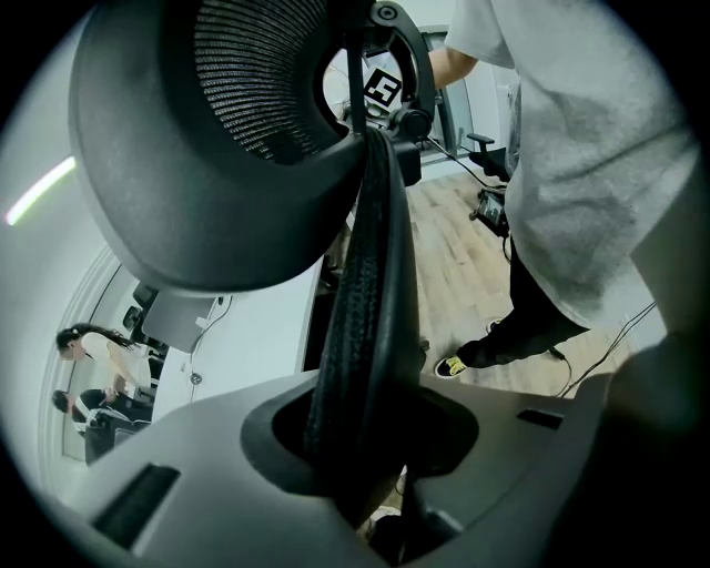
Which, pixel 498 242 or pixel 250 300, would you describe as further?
pixel 498 242

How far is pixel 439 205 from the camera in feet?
4.94

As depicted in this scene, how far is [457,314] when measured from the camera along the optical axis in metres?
0.94

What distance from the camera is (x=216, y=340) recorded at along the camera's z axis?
0.52 metres

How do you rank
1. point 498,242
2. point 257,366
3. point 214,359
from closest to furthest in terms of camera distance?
point 257,366 → point 214,359 → point 498,242

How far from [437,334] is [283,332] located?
886 mm

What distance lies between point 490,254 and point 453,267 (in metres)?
0.32

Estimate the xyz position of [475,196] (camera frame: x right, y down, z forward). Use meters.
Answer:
(1.232, -0.898, 1.383)

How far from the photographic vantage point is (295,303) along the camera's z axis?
1.470ft

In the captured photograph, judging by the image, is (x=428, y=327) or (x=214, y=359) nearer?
(x=214, y=359)

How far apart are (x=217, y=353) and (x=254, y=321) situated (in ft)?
0.70

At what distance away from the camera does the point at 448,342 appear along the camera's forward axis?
0.89m

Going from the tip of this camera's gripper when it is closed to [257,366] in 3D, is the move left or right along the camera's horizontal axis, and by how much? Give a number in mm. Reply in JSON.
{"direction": "left", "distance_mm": 262}

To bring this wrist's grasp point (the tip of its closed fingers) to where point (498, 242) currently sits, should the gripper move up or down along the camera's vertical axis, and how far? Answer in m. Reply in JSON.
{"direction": "up", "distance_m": 0.383}

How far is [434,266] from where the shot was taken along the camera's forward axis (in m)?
1.18

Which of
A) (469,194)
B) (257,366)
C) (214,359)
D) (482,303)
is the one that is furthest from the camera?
(469,194)

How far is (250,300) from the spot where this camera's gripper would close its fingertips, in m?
0.59

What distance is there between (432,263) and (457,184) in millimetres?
1207

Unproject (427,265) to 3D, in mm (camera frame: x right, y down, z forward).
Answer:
(553, -143, 1212)

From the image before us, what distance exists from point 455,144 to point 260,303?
281.0 cm

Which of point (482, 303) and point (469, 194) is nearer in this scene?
point (482, 303)

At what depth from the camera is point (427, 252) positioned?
50.21 inches

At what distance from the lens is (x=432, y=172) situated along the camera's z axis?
189.9cm

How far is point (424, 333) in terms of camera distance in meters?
0.98

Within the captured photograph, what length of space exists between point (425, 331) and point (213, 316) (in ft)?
3.75

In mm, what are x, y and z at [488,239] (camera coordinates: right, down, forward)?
(1065, -363, 1104)

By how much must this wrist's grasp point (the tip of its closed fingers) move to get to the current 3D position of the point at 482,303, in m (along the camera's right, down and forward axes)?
(0.794, 0.066, 0.798)
